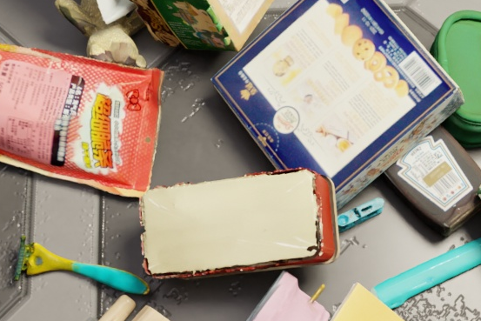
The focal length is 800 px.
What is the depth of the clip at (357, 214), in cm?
78.9
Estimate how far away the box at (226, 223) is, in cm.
71.9
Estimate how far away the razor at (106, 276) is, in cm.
75.0
